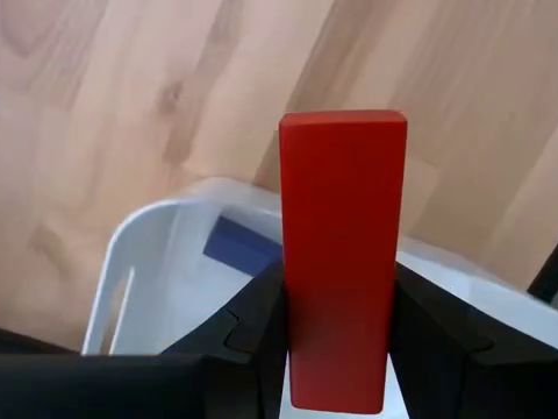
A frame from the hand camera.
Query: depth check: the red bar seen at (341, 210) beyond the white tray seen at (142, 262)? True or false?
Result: False
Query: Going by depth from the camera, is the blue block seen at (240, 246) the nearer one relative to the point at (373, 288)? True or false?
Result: False
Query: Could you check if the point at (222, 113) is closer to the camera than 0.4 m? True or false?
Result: True
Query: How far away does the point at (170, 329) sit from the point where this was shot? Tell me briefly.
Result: Roughly 0.221 m.
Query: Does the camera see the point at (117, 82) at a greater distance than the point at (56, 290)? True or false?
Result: False
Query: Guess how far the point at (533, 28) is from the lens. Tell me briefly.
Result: Around 0.185 m.
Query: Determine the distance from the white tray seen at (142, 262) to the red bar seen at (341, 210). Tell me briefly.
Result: Just about 0.155 m.
